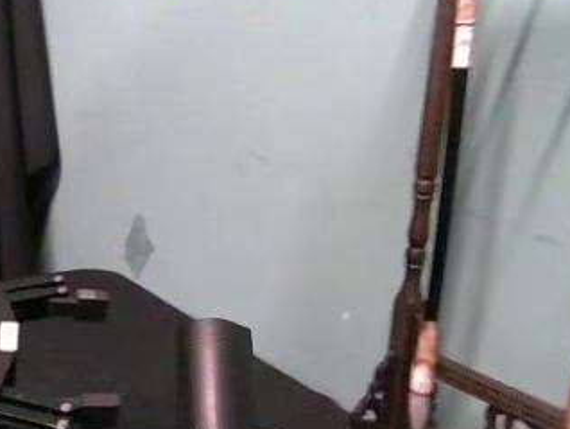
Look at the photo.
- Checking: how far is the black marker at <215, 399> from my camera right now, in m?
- around 0.156 m
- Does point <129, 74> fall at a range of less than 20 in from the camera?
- nope
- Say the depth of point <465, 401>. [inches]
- around 18.6 in
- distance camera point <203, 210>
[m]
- around 0.698 m
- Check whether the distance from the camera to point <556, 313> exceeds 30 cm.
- yep
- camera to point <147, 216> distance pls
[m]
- around 0.787 m
